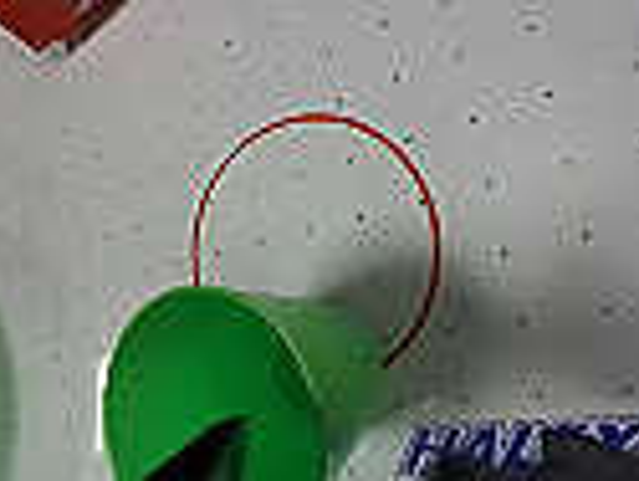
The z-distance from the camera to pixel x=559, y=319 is 6.2 in.
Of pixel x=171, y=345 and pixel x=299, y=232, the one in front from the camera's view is pixel x=171, y=345.
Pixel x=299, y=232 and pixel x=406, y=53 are 3.5 in apart.
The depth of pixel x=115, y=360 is 5.7 in.
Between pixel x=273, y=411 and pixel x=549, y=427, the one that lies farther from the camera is pixel x=273, y=411.
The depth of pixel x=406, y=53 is 7.4 in.
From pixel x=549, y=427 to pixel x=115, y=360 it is 5.7 in.
